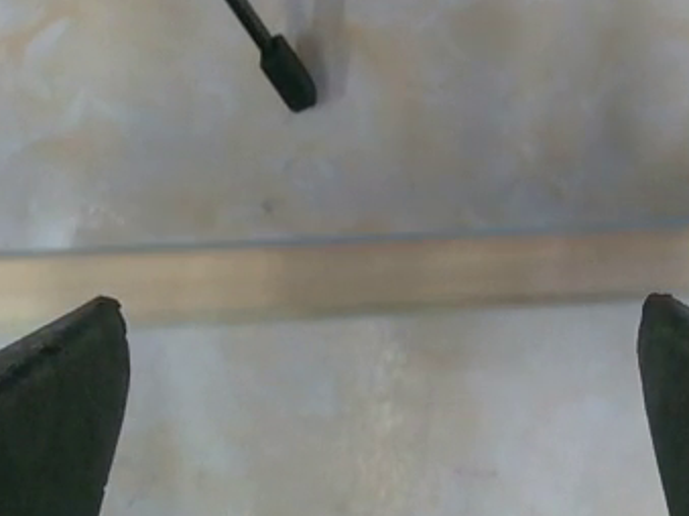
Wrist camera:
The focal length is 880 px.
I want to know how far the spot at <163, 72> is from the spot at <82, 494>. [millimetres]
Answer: About 174mm
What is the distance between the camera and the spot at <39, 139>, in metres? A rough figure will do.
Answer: About 0.29m
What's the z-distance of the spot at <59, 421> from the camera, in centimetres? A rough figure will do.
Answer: About 12cm
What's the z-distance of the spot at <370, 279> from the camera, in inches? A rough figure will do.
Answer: About 8in
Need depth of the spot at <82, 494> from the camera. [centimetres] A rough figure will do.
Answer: About 13cm
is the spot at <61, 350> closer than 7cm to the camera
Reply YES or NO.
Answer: NO
